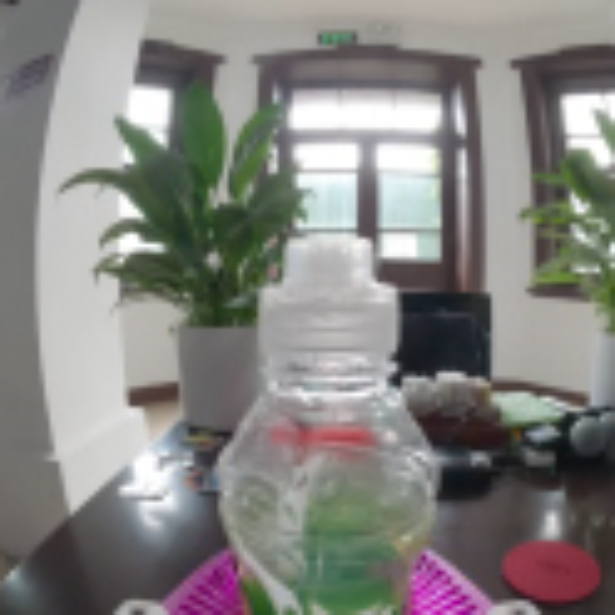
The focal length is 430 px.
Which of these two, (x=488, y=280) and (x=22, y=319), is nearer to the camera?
(x=22, y=319)

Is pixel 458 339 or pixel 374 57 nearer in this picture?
pixel 458 339

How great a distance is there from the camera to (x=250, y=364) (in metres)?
0.618

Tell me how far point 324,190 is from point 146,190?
10.986ft

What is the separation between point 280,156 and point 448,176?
59.30 inches

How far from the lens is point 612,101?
264.9 centimetres

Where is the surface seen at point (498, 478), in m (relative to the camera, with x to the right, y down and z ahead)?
(0.223, 0.193, 0.440)

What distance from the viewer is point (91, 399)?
133.6 cm

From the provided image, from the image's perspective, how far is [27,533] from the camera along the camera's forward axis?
3.683 feet

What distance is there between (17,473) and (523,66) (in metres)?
4.302

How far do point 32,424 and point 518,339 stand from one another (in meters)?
3.399

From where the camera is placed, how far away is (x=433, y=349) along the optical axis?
41.04 inches

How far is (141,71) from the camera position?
325.2 cm

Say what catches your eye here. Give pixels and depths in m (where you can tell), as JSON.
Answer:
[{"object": "small red cup", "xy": [553, 572], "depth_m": 0.248}, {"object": "white pillar", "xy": [57, 166], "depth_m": 1.100}, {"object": "dark table", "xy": [76, 572], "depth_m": 0.260}, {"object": "clear plastic bottle", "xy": [319, 513]}]

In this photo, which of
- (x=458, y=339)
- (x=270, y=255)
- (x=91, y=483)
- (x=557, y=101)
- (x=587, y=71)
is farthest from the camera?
(x=557, y=101)

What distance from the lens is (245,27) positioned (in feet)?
11.202

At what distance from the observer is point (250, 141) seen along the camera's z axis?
0.581 metres

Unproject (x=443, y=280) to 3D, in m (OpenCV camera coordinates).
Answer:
(1.189, -0.263, 3.682)
